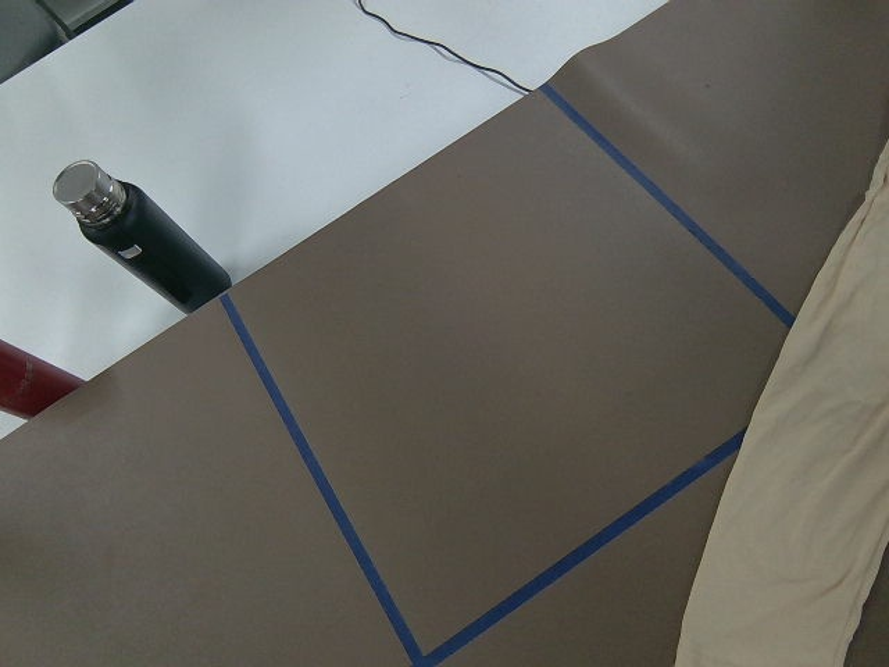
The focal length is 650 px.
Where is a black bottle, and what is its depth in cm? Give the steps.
Pixel: (118, 218)
Edges: (115, 260), (161, 212)
Apparent span = √((161 − 115)² + (260 − 212)²) = 66 px
Real span ≈ 6.7 cm
Distance from the camera = focal length × real span ÷ apparent span = 650 × 6.7 ÷ 66 = 66.0 cm
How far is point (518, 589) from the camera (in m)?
0.497
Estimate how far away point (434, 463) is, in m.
0.549
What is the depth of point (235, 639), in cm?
52.3
